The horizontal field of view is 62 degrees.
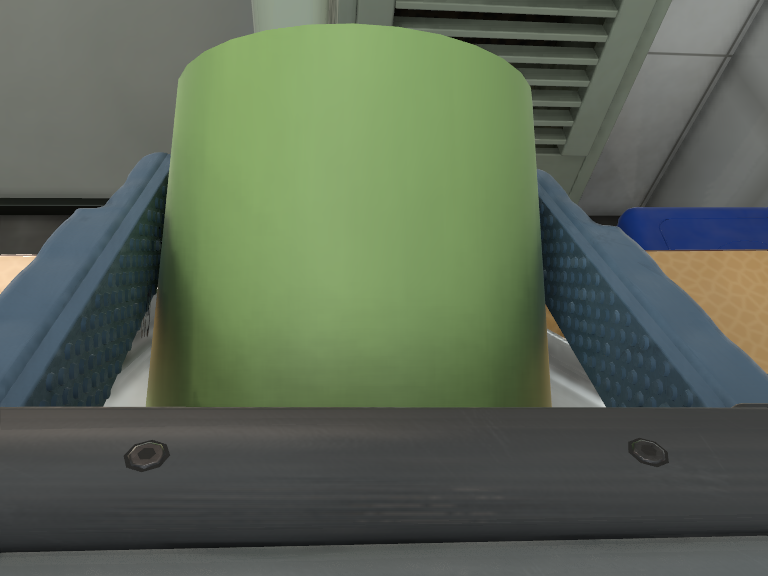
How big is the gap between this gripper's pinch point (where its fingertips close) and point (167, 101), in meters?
1.018

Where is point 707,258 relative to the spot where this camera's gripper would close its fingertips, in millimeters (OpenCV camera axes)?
(191, 13, 149)

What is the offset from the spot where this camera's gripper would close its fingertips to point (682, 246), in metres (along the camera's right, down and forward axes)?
(0.358, -0.019, 0.537)

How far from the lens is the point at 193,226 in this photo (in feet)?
0.471

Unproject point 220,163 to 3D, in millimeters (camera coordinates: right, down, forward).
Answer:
(-36, -27, 141)

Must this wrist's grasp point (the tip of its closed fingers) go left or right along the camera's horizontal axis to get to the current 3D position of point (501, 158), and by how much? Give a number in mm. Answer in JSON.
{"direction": "right", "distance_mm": 38}

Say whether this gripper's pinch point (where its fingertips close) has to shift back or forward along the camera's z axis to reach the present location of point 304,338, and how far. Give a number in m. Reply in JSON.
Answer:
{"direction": "back", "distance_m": 0.079}

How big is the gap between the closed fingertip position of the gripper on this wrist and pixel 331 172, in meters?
0.074

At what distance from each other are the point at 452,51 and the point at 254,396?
86 mm

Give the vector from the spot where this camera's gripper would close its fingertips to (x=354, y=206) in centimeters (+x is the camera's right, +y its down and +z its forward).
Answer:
(0.5, 1.3, -7.5)

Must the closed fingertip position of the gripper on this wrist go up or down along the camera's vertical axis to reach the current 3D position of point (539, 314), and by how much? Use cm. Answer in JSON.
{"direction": "down", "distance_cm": 3.6}

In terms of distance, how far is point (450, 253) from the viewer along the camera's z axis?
0.442 feet

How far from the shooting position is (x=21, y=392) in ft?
0.311

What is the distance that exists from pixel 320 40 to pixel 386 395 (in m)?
0.076

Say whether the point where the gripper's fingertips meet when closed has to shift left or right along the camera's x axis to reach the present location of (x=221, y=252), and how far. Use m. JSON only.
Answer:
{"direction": "left", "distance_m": 0.024}

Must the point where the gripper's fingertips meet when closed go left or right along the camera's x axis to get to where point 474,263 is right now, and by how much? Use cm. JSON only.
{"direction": "right", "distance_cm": 3.0}

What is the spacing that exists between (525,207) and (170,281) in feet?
0.282

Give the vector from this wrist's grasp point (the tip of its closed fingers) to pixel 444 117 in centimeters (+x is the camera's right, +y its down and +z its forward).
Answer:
(2.4, -0.8, -6.7)

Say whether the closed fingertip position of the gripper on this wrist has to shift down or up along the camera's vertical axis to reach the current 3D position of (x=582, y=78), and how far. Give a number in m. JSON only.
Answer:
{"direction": "up", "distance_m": 0.226}

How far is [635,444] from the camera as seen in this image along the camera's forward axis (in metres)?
0.078
